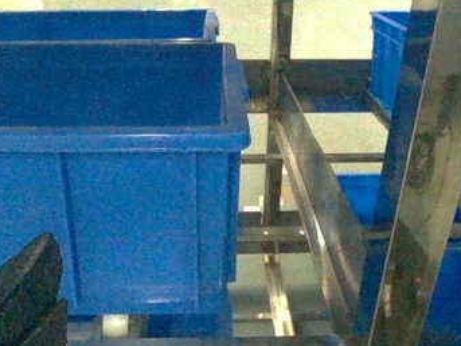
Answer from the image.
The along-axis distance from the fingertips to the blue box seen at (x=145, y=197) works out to 24.4 cm.
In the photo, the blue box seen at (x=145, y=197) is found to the left of the gripper.
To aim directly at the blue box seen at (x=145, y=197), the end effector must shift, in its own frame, down.
